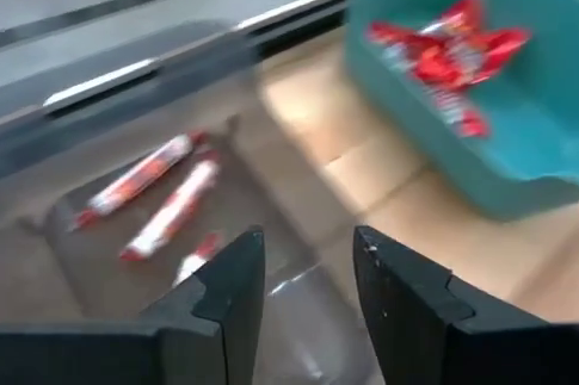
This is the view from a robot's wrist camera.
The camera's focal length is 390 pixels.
(1) In order to align with the teal bin at <565, 153>, should the arm translate left or right?
1. right
2. left
Solution: 1
(2) how far in front of the tool tip is the teal bin at <565, 153>, along the approach
1. 18.1 cm
2. 32.0 cm
Solution: 1
